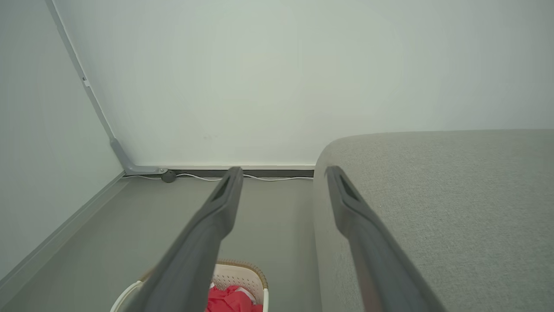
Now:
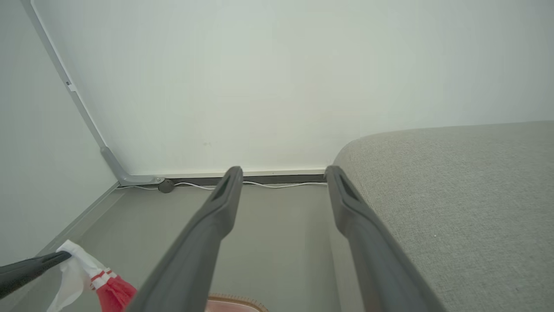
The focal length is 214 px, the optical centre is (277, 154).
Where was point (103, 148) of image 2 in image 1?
[112, 139]
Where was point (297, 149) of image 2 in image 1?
[290, 146]
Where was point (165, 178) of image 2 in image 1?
[168, 169]
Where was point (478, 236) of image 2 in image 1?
[412, 206]
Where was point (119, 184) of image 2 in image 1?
[125, 174]
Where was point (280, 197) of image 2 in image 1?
[273, 189]
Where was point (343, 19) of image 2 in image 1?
[333, 36]
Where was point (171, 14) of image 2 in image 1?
[183, 23]
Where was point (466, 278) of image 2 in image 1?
[399, 231]
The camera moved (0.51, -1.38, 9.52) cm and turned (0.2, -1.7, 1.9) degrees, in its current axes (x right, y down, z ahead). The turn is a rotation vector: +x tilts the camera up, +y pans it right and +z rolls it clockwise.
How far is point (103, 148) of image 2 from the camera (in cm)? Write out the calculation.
In image 1: (112, 139)
Lens distortion: small
Without the rotation = (112, 139) rotated by (-0.2, 1.7, -1.9) degrees = (122, 145)
Disparity in x = 122 - 103 = 19 px
Pixels from centre = 122 - 277 = -155 px
Depth = (focal length * move right - pixels from centre * move ahead) / disparity = (214 * 0.51 - (-155) * 9.52) / 19 = (109.14 - (-1475.6)) / 19 = 1584.74 / 19 = 83.4 cm
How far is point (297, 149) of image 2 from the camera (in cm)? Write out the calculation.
In image 1: (290, 146)
Lens distortion: small
Without the rotation = (290, 146) rotated by (-0.2, 1.7, -1.9) degrees = (296, 146)
Disparity in y = 146 - 149 = -3 px, too small to triangulate
Depth by eye ~ 78.9 cm
